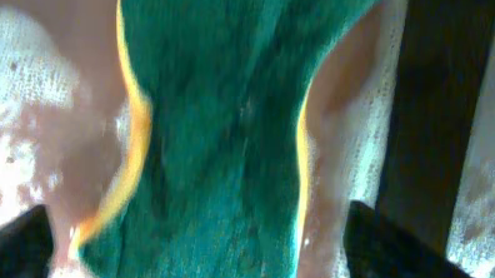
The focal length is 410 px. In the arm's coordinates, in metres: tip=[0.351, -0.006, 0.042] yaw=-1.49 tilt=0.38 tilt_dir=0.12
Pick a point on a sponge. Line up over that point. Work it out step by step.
Sponge: pixel (225, 94)
Going straight down, the gripper lands at: (198, 194)
Error right in the image: about 0.007 m
Error up in the image: about 0.029 m
Image right, in the arm's axes = (cos(yaw), sin(yaw)) = (cos(-1.49), sin(-1.49)) = (0.081, -0.997)
Image up, in the arm's axes = (-sin(yaw), cos(yaw)) = (0.997, 0.081)
Move = error right * image right + error up * image up = 0.007 * (0.081, -0.997) + 0.029 * (0.997, 0.081) = (0.029, -0.005) m
Target = tip + move = (0.351, -0.006) + (0.029, -0.005) = (0.380, -0.011) m
Length of the move = sqrt(0.029^2 + (-0.005)^2) = 0.029 m
Lined up already (within 0.02 m)? 0.029 >= 0.02, so no
